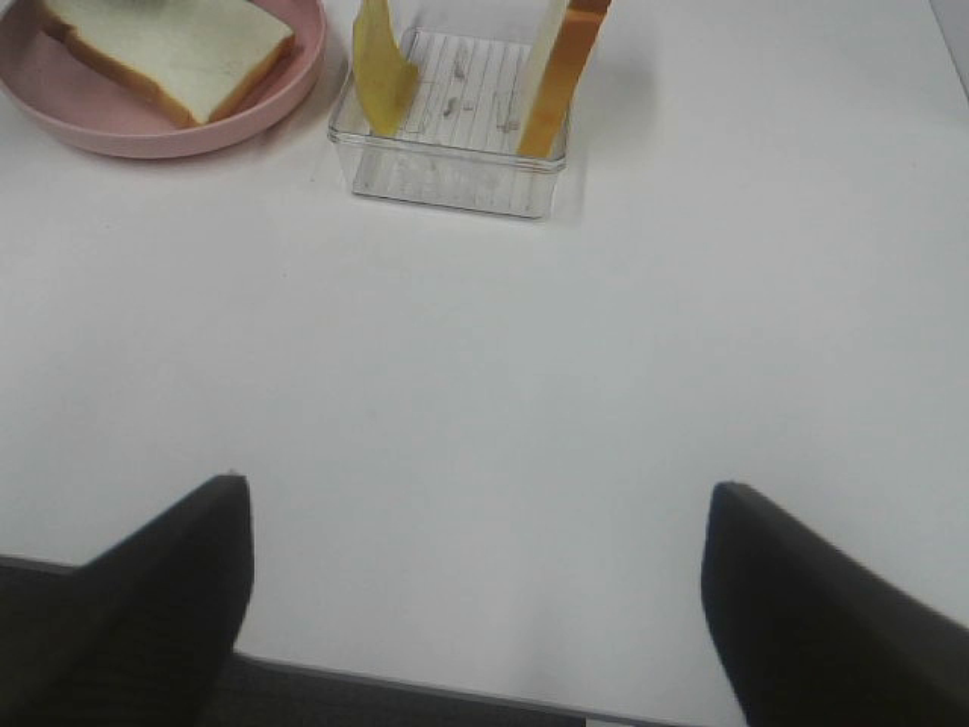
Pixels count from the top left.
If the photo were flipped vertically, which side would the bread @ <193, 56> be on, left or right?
left
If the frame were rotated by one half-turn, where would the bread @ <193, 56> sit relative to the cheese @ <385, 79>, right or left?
right
